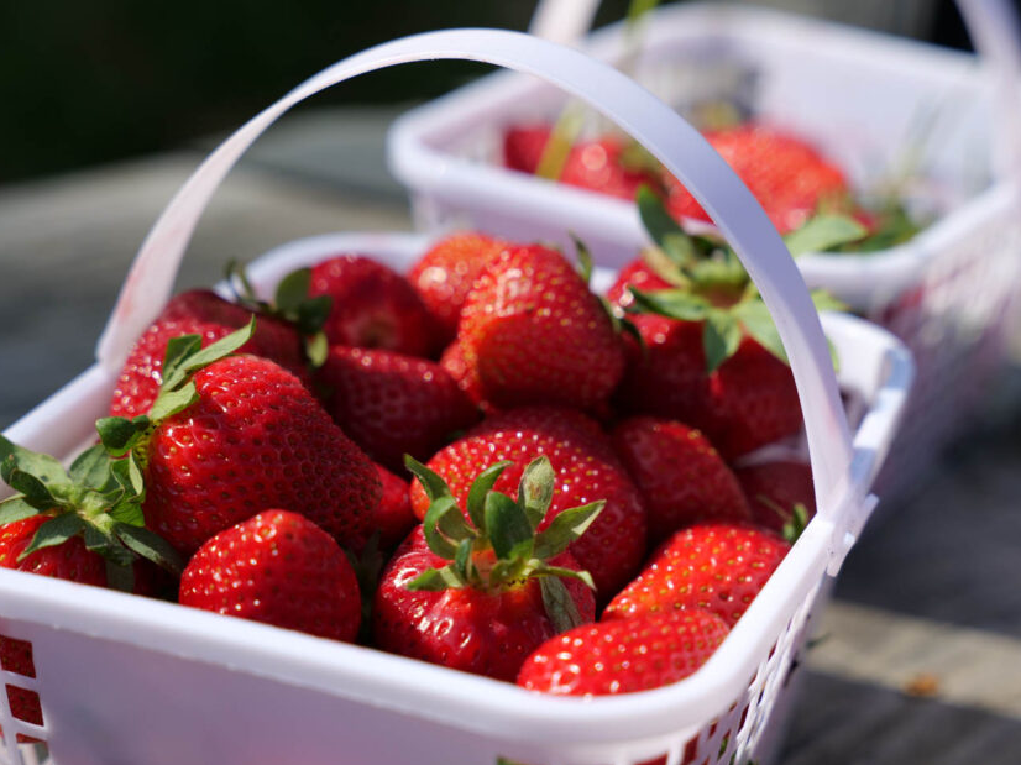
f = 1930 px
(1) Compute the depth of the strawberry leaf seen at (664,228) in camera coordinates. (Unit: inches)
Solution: around 15 inches
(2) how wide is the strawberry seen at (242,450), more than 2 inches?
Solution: no
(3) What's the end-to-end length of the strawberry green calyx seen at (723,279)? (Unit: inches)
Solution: around 2 inches
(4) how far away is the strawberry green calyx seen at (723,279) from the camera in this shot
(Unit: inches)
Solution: around 14 inches
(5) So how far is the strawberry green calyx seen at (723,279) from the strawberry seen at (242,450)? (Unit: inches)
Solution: around 4 inches
